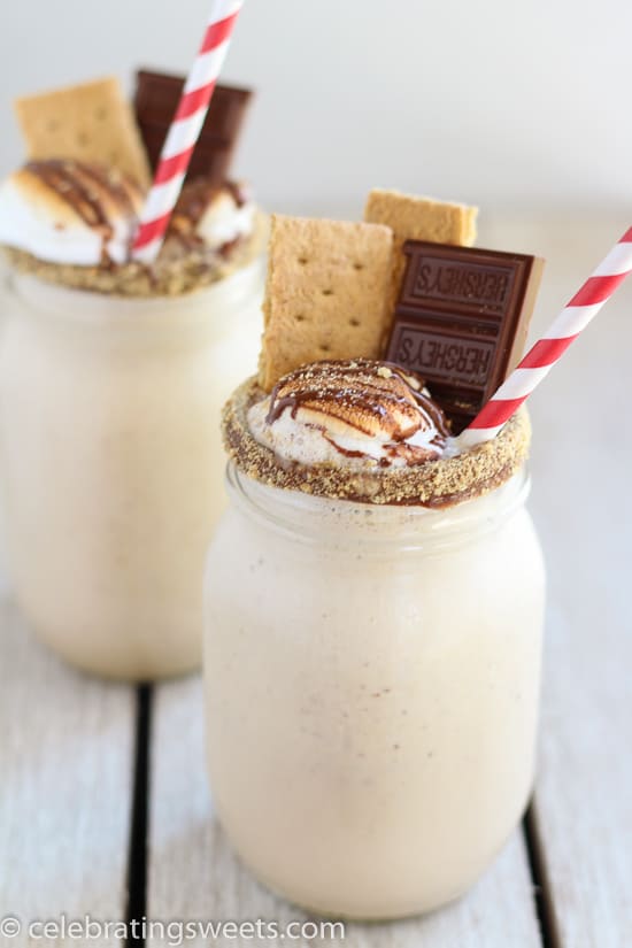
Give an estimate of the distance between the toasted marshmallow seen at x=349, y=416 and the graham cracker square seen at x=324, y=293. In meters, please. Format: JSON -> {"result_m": 0.051}
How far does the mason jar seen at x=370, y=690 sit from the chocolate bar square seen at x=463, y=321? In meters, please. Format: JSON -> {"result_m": 0.093}
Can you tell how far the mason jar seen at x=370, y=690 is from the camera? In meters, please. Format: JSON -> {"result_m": 0.477}
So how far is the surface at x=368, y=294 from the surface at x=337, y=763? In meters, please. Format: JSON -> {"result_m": 0.117}
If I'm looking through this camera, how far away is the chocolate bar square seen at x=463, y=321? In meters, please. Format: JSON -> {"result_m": 0.488}
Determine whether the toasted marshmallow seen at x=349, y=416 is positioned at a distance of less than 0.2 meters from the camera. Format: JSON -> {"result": false}
